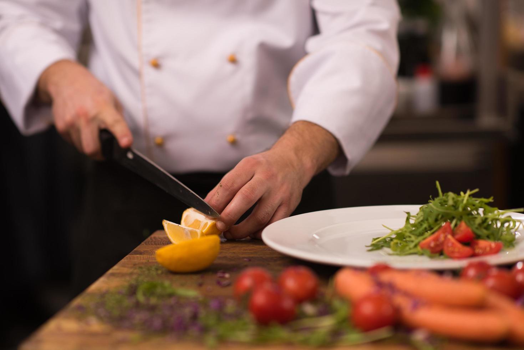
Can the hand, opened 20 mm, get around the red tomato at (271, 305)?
No.
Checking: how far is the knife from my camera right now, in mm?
1143 mm.
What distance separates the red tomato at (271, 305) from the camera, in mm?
756 mm.
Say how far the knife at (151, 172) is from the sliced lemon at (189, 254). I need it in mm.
236 mm.
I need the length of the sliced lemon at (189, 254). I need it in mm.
67 mm.
